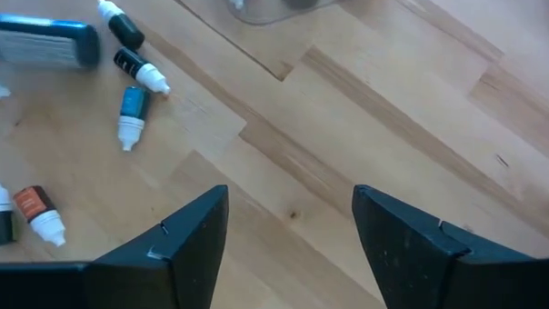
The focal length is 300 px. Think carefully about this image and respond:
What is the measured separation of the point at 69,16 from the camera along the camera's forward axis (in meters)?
0.25

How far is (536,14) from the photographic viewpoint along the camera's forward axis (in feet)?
0.86

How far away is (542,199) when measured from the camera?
23.8cm

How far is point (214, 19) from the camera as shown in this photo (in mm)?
251

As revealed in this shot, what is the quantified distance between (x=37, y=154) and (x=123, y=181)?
2.85 inches

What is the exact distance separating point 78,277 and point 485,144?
28.7 centimetres

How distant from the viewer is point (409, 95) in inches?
9.73

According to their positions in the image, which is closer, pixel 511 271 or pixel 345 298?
pixel 511 271

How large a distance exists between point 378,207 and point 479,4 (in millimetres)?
276

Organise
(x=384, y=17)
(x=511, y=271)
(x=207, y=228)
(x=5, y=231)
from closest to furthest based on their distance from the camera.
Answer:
1. (x=511, y=271)
2. (x=207, y=228)
3. (x=5, y=231)
4. (x=384, y=17)

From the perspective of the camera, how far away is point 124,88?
239 mm

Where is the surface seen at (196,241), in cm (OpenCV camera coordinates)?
(-1.9, 2.1, 7.3)

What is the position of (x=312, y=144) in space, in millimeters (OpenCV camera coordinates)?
(30, -8, 238)

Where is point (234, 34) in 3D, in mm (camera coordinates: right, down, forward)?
(-35, -103, 250)

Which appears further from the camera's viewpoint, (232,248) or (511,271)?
(232,248)

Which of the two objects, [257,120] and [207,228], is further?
[257,120]

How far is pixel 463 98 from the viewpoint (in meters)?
0.25

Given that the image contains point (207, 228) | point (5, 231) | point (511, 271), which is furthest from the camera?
point (5, 231)

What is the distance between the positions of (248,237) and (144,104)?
130mm

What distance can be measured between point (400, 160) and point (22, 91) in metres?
0.31

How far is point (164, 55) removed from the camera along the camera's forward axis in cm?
24.5

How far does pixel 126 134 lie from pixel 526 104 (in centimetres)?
32.6

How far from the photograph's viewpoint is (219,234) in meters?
0.09
